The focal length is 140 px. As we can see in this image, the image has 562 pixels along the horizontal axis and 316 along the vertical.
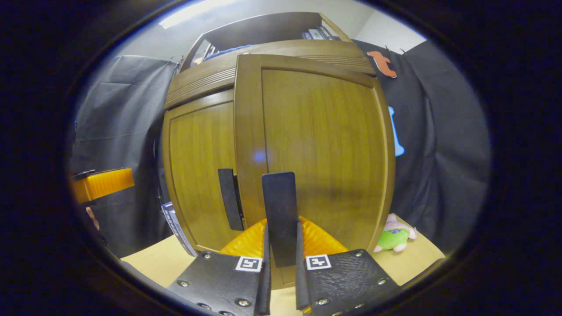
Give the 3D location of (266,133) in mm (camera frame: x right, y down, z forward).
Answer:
(-16, -34, 145)

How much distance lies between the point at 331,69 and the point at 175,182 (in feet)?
1.445

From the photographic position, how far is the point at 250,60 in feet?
0.422

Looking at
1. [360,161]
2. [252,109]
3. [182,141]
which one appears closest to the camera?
[252,109]

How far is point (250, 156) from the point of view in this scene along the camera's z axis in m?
0.140

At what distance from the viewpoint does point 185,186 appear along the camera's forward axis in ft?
0.943

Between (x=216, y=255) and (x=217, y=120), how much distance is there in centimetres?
27.4

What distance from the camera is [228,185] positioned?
23.8 cm

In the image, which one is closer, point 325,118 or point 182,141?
point 325,118

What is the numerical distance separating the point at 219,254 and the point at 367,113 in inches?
10.60

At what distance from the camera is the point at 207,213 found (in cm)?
28.9

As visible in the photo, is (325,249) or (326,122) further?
(326,122)

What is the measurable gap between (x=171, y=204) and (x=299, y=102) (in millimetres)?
494

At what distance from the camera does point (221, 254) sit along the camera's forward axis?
0.209 ft

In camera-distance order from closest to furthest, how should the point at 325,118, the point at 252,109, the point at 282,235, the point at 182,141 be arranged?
1. the point at 282,235
2. the point at 252,109
3. the point at 325,118
4. the point at 182,141

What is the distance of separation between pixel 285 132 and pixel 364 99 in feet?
0.529

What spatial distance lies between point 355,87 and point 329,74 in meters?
0.054

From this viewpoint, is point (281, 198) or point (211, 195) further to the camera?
point (211, 195)

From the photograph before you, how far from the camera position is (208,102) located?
25.6cm

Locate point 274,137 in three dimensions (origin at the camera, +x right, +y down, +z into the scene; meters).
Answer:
(-0.008, -0.029, 0.149)

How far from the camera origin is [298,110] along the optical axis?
6.08 inches

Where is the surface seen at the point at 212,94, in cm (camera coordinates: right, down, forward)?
(-15.6, -17.2, 25.5)

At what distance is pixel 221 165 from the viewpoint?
0.268m
